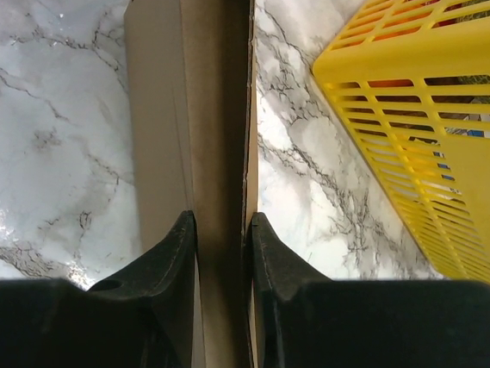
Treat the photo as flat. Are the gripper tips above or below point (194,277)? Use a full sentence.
The gripper tips appear above point (194,277) in the photo.
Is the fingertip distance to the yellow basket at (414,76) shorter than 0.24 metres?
Yes
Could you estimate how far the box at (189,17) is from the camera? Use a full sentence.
Relative to the camera, the box at (189,17) sits at a depth of 0.118 metres.
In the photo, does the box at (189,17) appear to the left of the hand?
Yes
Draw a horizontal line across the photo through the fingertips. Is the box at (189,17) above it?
Yes.
